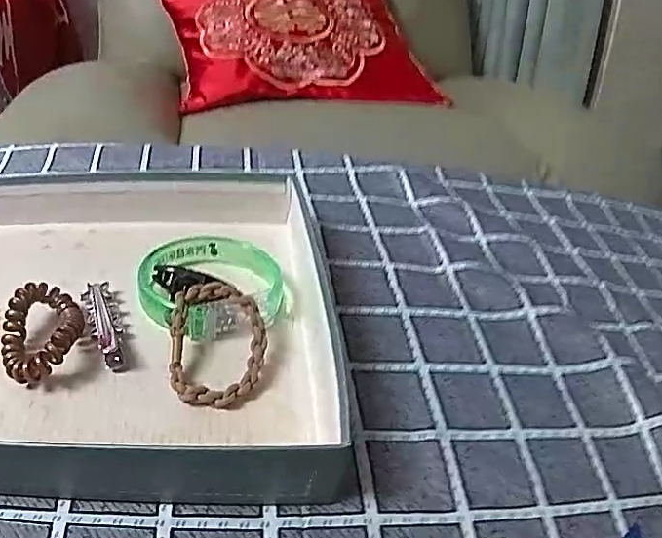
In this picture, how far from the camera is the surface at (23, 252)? 32.0 cm, roughly.
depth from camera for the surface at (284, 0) Its depth is about 95.4 cm.
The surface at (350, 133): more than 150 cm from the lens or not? no
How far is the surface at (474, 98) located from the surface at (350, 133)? That's roughly 31.1 cm.
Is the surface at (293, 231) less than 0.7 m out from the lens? yes
